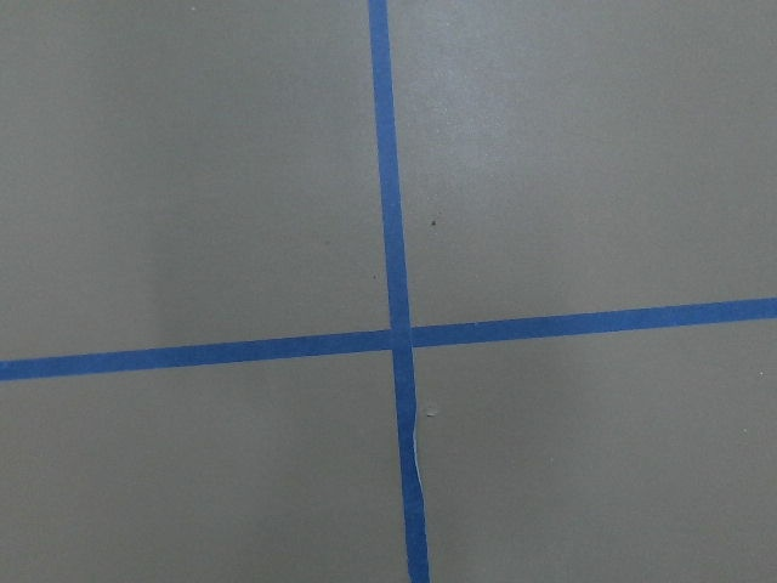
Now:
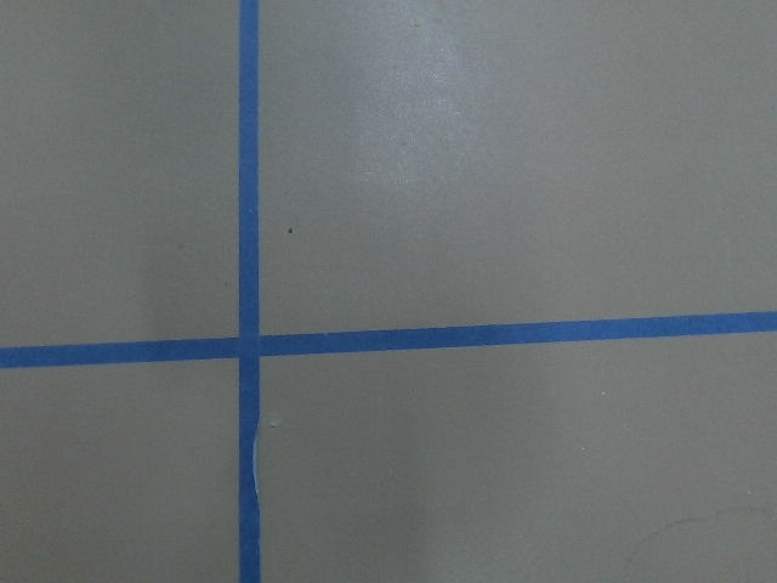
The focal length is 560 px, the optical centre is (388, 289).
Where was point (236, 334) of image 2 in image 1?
[388, 326]
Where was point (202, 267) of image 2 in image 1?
[350, 263]
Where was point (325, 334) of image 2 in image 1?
[476, 323]
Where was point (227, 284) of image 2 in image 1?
[376, 278]
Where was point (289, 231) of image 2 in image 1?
[432, 224]
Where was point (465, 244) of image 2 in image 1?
[609, 228]
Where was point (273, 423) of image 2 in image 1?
[430, 412]
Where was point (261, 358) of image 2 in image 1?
[414, 350]
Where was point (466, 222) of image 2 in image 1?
[609, 206]
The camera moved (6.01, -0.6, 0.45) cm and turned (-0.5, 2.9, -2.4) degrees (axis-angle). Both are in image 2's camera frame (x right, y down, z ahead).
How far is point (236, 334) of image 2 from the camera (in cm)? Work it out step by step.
In image 1: (388, 326)
Lens distortion: small
With the camera's turn undone = (388, 326) rotated by (0.5, -2.9, 2.4) degrees = (358, 321)
Parallax in x = 358 − 236 = 122 px
Pixels from centre = 358 − 388 = -30 px
Depth = (focal length × move right − pixels from centre × move ahead) / parallax = (560 × 6.01 − (-30) × 0.45) / 122 = (3365.6 − (-13.5)) / 122 = 3379.1 / 122 = 27.7 cm
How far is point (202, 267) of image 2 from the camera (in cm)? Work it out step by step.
In image 1: (350, 263)
Lens distortion: small
With the camera's turn undone = (350, 263) rotated by (0.5, -2.9, 2.4) degrees = (323, 256)
Parallax in x = 323 − 202 = 121 px
Pixels from centre = 323 − 388 = -65 px
Depth = (focal length × move right − pixels from centre × move ahead) / parallax = (560 × 6.01 − (-65) × 0.45) / 121 = (3365.6 − (-29.25)) / 121 = 3394.85 / 121 = 28.1 cm
